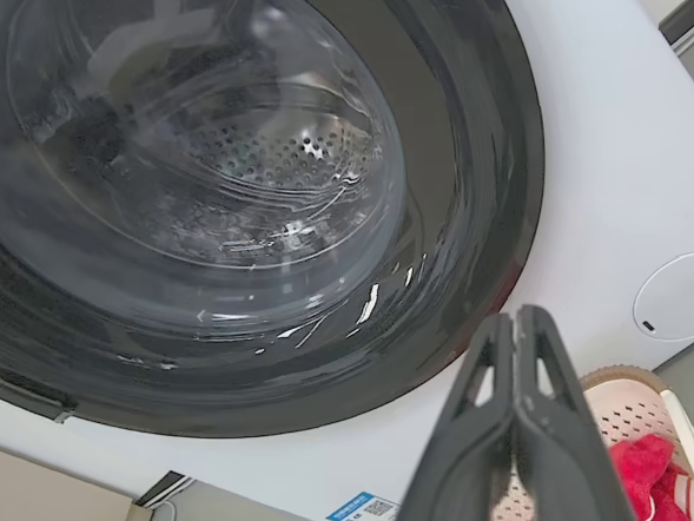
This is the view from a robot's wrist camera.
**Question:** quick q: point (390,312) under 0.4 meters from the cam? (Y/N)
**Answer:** N

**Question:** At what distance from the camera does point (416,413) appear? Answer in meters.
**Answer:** Approximately 0.606 meters.

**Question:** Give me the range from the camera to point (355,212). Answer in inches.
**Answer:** Point (355,212) sits about 19.8 inches away.

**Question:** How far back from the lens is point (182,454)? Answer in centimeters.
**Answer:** Estimated at 65.5 centimeters.

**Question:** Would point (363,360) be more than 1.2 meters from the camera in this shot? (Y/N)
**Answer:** N

